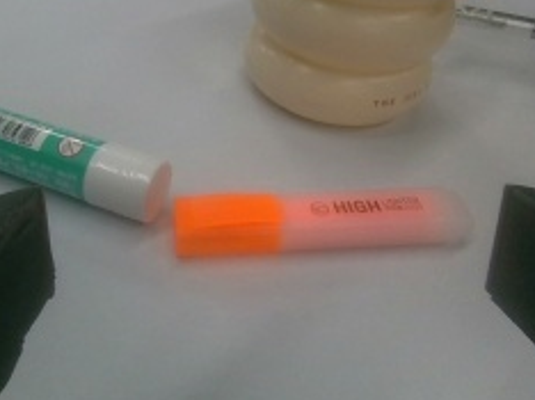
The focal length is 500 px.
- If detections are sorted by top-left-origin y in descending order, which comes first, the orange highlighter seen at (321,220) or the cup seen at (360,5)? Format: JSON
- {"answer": "the orange highlighter"}
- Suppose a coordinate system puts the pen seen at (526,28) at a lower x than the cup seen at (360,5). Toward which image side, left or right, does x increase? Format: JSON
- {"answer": "left"}
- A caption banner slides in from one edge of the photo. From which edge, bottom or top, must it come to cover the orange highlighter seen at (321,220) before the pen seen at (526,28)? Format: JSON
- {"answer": "bottom"}
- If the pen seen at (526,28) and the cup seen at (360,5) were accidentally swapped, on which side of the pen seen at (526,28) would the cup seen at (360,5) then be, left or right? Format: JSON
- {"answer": "right"}
